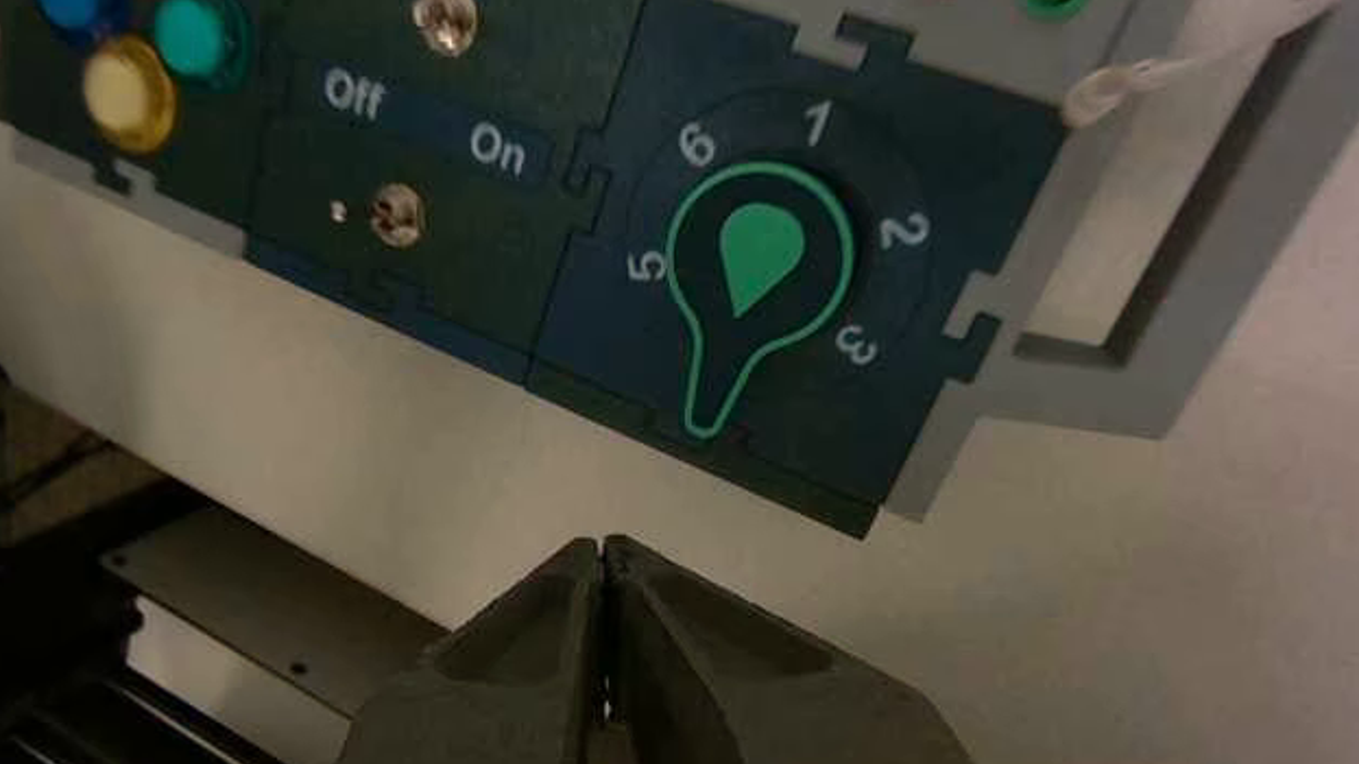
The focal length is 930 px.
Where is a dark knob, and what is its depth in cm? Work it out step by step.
Position in the image: (758, 263)
Opposite edges: (671, 225), (794, 343)
Apparent size = √((794 - 671)² + (343 - 225)²) = 170 px
Actual size ≈ 3.8 cm
Depth = focal length · actual size / apparent size = 930 · 3.8 / 170 = 20.8 cm
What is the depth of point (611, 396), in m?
0.249
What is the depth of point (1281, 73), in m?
0.184
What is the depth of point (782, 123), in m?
0.215
